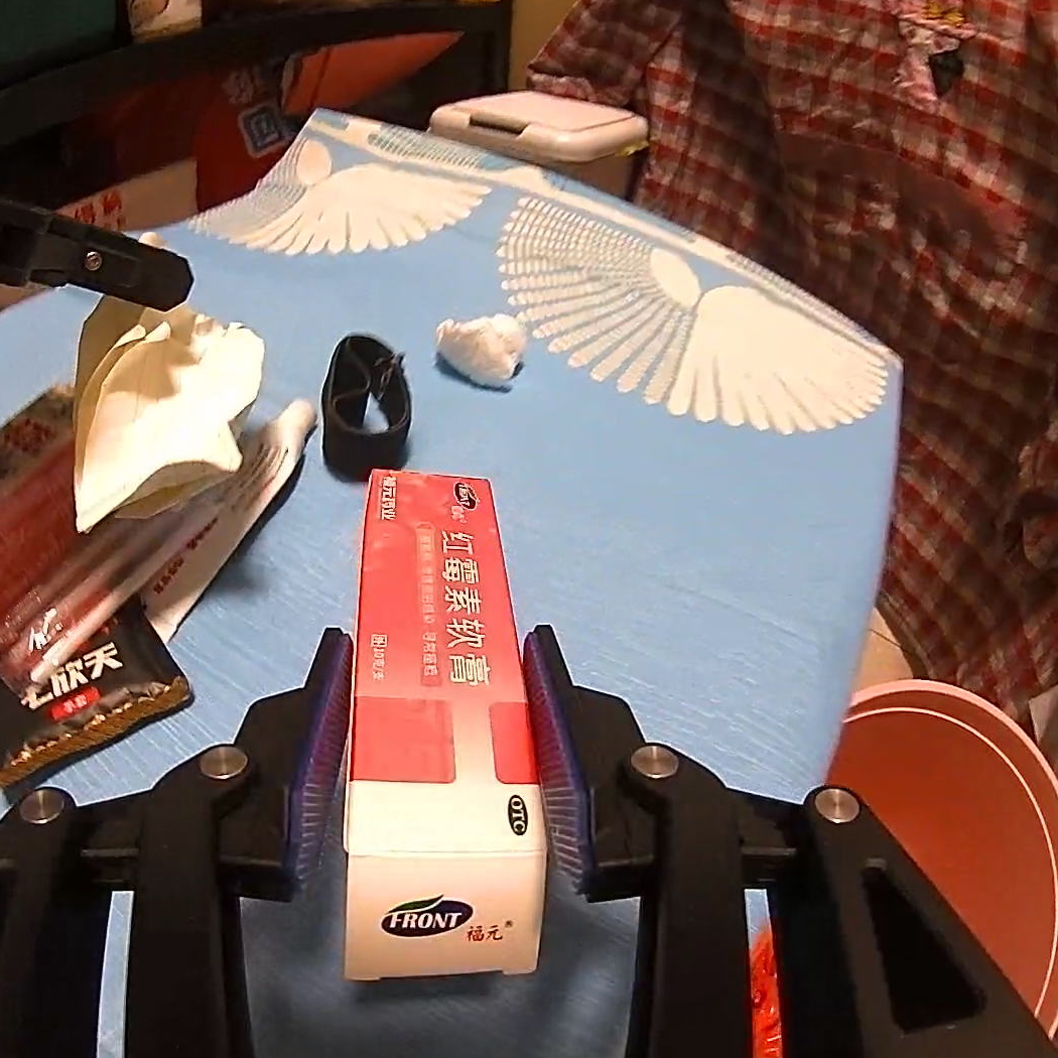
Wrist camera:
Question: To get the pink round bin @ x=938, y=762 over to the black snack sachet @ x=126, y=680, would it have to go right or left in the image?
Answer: left

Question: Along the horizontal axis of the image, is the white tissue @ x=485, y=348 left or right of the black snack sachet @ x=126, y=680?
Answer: right

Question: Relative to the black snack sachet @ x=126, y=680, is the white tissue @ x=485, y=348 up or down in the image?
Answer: up

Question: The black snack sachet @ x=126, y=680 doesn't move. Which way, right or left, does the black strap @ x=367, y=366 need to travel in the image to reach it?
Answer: left

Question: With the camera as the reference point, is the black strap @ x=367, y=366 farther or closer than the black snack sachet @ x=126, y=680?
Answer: farther

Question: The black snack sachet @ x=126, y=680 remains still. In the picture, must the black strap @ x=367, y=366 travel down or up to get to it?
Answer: down

